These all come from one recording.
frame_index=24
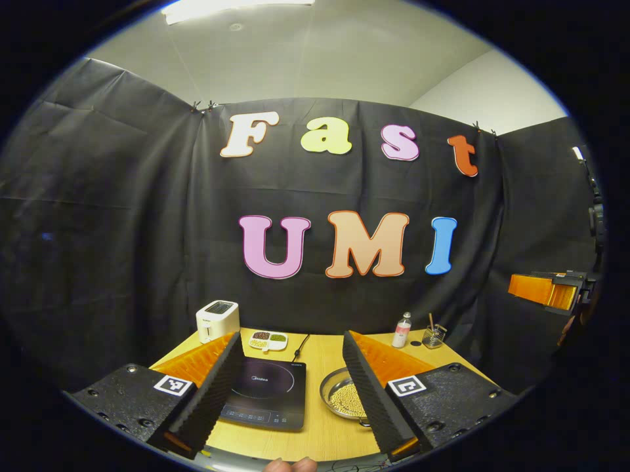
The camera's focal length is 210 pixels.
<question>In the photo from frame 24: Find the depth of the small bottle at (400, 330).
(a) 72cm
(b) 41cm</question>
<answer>(a)</answer>
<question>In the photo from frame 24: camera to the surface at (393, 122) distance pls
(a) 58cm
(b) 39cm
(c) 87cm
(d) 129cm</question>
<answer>(c)</answer>
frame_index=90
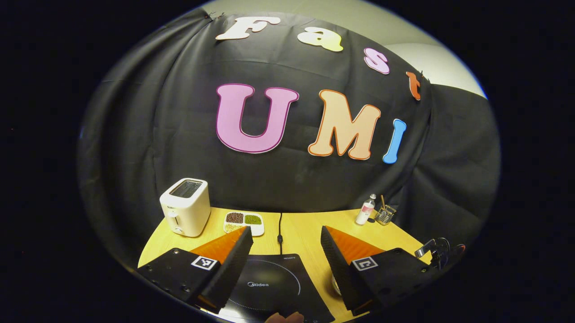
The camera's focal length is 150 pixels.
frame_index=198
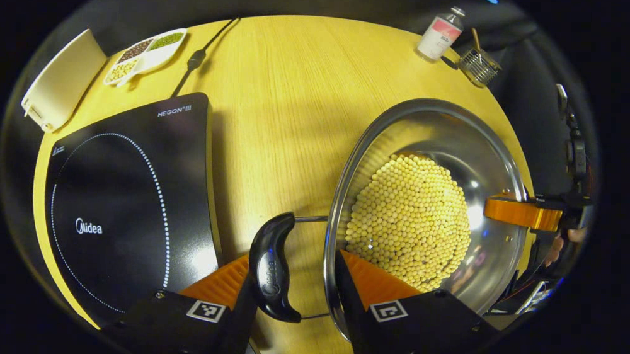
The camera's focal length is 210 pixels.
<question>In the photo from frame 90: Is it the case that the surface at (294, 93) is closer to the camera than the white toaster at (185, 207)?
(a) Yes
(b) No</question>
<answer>(b)</answer>
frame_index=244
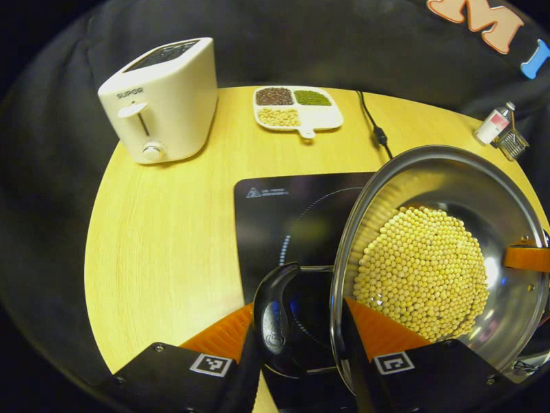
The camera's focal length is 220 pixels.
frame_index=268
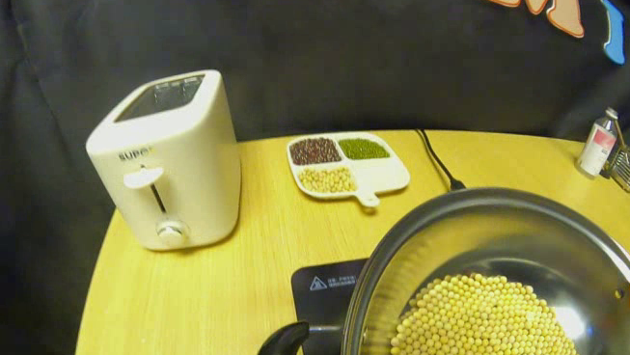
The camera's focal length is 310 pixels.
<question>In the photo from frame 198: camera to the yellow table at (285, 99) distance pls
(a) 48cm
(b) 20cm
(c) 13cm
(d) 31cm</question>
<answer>(b)</answer>
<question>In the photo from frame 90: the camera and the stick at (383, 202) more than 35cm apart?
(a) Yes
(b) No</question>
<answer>(a)</answer>
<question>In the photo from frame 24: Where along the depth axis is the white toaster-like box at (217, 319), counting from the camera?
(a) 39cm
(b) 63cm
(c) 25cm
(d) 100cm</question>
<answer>(b)</answer>
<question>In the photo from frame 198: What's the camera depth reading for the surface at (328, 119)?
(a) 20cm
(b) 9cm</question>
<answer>(a)</answer>
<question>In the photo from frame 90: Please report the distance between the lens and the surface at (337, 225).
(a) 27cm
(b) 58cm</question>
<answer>(b)</answer>
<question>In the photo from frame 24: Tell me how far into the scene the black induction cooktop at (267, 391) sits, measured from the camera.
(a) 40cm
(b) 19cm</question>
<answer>(a)</answer>
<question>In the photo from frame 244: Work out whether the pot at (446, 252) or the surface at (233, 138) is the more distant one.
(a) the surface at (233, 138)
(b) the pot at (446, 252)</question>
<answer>(a)</answer>
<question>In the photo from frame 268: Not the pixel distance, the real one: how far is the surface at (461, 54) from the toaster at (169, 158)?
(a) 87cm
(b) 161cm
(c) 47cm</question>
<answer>(c)</answer>
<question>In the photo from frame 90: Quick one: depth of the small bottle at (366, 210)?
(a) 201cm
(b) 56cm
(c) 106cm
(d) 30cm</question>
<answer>(b)</answer>
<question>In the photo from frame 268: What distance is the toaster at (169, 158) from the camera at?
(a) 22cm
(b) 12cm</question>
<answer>(a)</answer>
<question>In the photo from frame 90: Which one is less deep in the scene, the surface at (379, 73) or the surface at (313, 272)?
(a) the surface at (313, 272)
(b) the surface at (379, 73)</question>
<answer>(a)</answer>
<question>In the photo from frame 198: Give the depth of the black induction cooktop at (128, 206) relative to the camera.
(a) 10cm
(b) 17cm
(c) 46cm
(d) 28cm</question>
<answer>(a)</answer>
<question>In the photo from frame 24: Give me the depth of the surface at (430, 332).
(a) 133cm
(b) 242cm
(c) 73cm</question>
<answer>(c)</answer>
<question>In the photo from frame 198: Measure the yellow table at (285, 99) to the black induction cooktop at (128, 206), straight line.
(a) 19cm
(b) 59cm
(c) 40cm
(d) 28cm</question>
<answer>(a)</answer>
